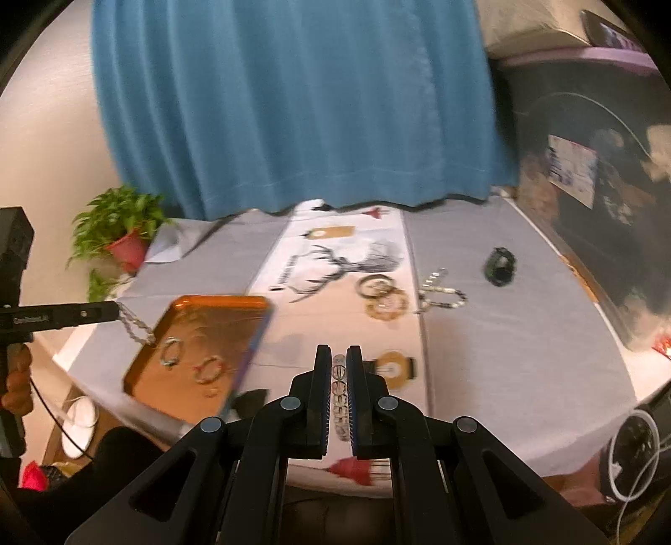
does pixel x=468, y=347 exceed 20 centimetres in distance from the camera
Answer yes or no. yes
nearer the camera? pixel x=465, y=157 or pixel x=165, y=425 pixel x=165, y=425
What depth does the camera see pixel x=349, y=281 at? about 46.5 centimetres
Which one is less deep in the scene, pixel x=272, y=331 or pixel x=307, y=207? pixel x=272, y=331
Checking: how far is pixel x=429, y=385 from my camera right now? about 28.2 centimetres
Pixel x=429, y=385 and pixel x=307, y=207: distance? about 66.2 centimetres
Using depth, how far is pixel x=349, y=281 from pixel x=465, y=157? about 47.1 centimetres
